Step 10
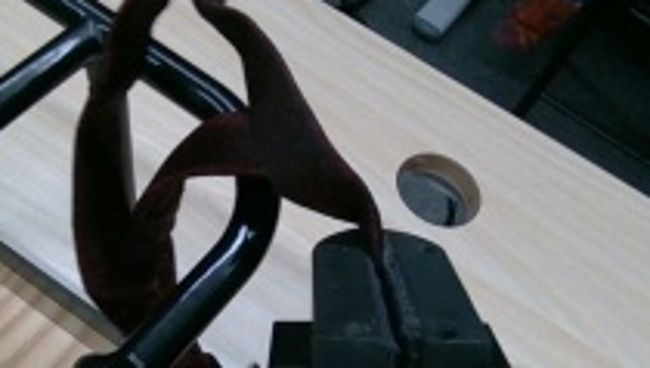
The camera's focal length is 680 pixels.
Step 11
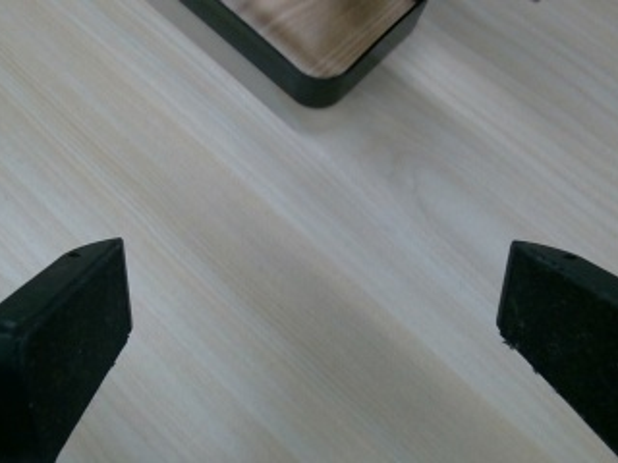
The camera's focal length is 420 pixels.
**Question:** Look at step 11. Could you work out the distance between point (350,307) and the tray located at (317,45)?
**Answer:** 144 millimetres.

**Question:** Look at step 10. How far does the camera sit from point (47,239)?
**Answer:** 305 millimetres.

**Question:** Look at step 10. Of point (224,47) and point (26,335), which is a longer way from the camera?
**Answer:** Point (224,47).

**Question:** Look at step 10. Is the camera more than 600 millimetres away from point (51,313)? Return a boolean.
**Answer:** False

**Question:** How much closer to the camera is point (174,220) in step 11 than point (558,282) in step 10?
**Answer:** 146 millimetres.

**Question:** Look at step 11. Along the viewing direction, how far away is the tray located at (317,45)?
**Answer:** 233 millimetres.

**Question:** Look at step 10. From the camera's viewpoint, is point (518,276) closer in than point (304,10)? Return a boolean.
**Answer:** True

